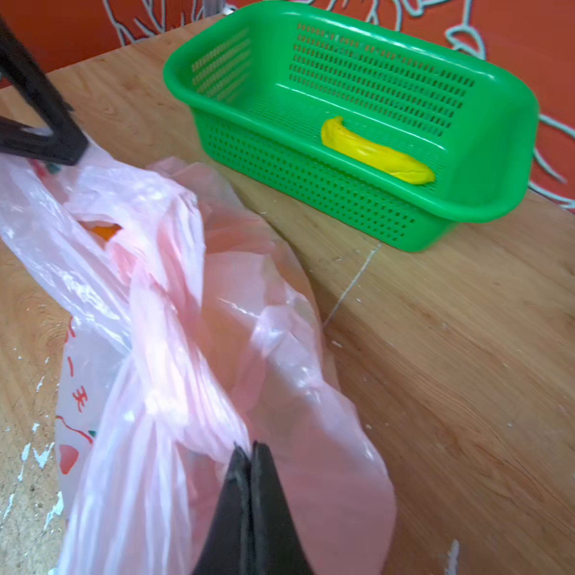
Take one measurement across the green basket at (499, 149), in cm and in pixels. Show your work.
True size ~ 36.8 cm
Edge pixels: (166, 63), (528, 183)
Size in pixels = sqrt((528 - 166)**2 + (183 - 63)**2) = 381 px
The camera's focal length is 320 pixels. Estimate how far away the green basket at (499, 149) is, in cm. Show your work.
Distance = focal length * true size / size in pixels = 320 * 36.8 / 381 = 30.9 cm
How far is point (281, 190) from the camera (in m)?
0.382
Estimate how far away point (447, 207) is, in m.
0.258
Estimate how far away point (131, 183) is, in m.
0.145
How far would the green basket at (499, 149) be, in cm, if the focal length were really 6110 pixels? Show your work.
Distance = focal length * true size / size in pixels = 6110 * 36.8 / 381 = 590.2 cm
